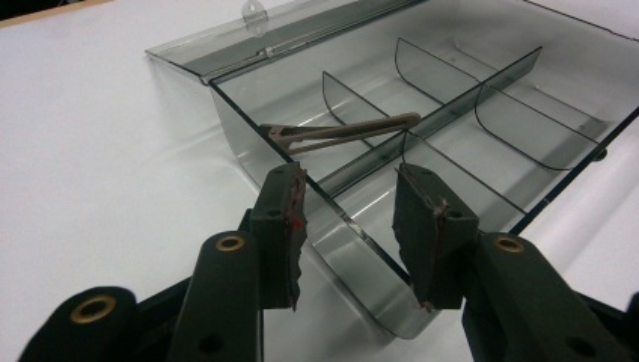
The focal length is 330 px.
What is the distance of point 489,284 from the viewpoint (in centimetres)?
6.2

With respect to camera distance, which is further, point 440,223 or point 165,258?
point 165,258

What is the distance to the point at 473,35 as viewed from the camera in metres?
0.221

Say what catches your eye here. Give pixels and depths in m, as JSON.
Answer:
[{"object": "clip", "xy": [339, 133], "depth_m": 0.149}]

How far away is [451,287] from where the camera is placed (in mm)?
75

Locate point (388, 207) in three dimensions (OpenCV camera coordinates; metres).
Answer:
(0.031, 0.012, 0.150)

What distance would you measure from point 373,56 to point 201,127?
0.109 metres

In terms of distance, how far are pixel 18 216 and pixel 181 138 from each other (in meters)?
0.081

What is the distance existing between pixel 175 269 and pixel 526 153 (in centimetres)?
17.9

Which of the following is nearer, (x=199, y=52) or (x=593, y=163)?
(x=593, y=163)

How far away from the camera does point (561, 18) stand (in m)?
0.178

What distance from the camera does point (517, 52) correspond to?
0.205 meters

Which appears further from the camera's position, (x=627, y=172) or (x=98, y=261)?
(x=627, y=172)

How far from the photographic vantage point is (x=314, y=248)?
134 mm

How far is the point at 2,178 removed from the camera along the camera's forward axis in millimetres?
164

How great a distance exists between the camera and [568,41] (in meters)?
0.180

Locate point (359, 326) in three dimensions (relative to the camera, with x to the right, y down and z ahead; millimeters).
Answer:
(14, 53, 119)

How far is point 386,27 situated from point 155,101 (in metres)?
0.146
